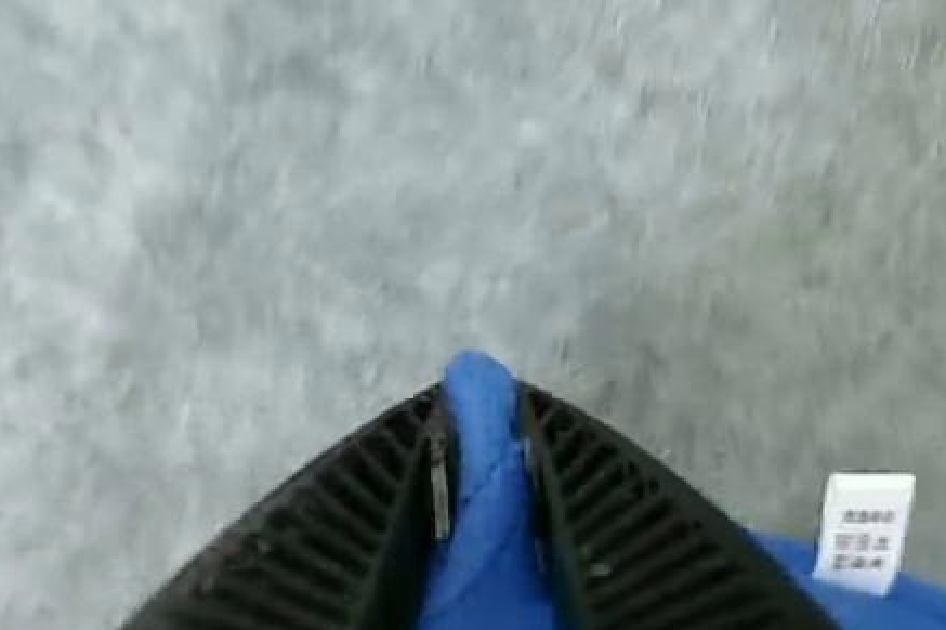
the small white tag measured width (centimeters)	1.5
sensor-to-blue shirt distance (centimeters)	12.4
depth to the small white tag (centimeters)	17.5
